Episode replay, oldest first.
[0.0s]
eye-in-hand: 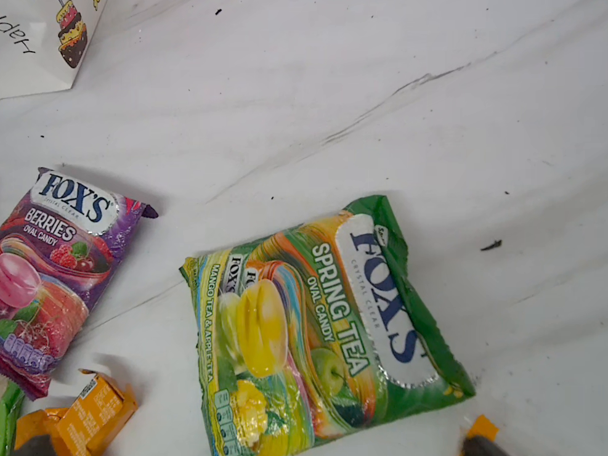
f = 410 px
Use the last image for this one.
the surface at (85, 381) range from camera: 0.28 m.
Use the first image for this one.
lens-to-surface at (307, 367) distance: 0.23 m.
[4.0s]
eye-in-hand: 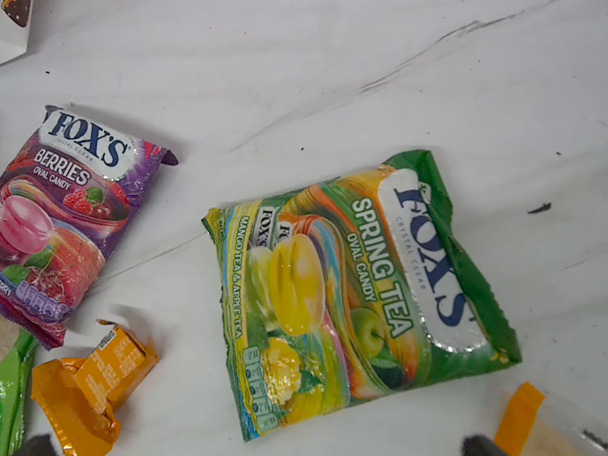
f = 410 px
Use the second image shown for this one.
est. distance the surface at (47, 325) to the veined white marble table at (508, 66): 0.35 m.
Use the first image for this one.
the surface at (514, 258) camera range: 0.27 m.
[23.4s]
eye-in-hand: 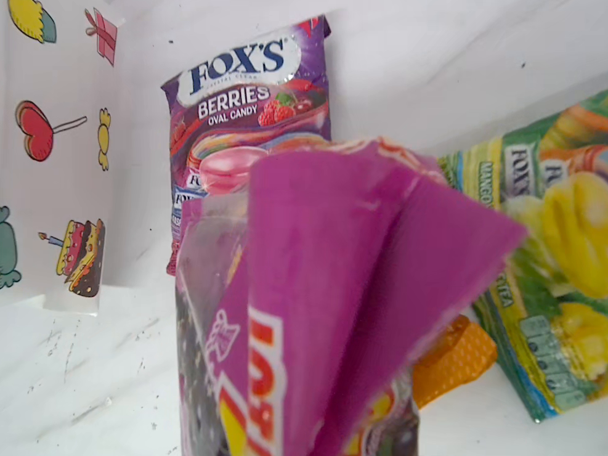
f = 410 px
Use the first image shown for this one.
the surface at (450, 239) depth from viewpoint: 0.28 m.
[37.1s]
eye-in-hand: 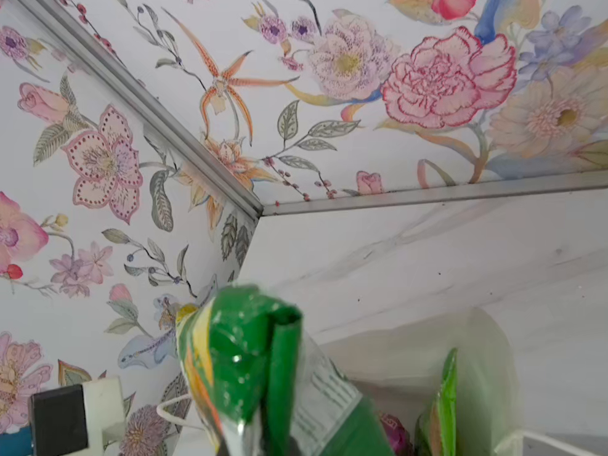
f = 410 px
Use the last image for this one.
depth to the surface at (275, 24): 0.52 m.
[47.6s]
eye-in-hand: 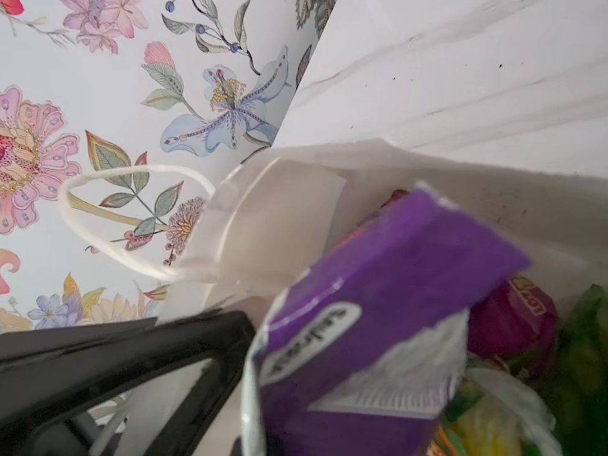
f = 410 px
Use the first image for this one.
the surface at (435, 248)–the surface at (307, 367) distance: 0.11 m.
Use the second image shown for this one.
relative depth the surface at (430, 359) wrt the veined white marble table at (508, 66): -0.08 m.
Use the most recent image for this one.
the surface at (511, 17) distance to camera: 0.42 m.
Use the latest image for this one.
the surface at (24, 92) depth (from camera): 0.42 m.
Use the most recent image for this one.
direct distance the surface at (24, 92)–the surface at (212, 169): 0.26 m.
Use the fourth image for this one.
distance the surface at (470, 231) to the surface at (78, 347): 0.59 m.
